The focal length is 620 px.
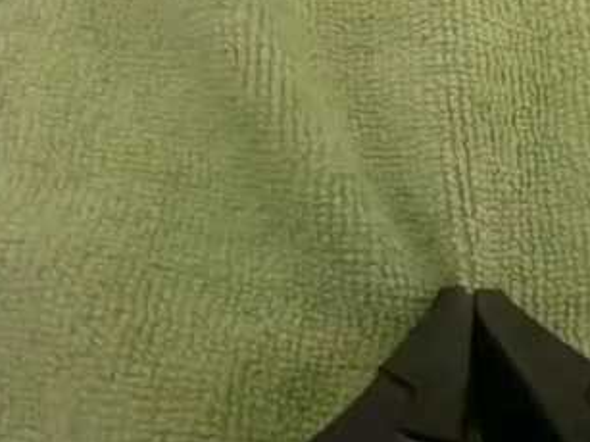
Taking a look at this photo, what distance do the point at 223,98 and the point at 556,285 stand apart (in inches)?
2.80

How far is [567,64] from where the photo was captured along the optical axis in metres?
0.12

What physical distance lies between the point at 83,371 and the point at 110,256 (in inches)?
0.79

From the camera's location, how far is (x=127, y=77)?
131 millimetres

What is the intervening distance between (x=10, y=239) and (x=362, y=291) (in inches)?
2.50

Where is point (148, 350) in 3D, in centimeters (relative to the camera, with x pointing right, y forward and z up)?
(-2.4, 11.2, -2.2)

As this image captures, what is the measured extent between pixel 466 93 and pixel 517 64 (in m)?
0.01

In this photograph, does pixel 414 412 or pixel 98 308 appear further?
pixel 98 308

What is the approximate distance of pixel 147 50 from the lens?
132mm

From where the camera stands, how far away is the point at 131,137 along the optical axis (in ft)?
0.42

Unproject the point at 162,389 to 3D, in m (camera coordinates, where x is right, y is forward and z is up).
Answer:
(-0.021, 0.110, -0.028)

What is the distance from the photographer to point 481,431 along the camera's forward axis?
90 millimetres

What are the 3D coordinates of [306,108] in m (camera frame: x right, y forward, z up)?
(0.003, 0.120, 0.021)

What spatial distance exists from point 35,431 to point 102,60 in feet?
0.23

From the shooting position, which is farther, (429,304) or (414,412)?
(429,304)

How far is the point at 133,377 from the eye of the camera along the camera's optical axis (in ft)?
0.36

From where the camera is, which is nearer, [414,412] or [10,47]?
[414,412]

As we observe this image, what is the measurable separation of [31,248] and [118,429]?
0.04m

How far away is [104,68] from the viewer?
5.23 inches

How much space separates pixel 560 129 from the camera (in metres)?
0.11

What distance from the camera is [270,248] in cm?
11.5
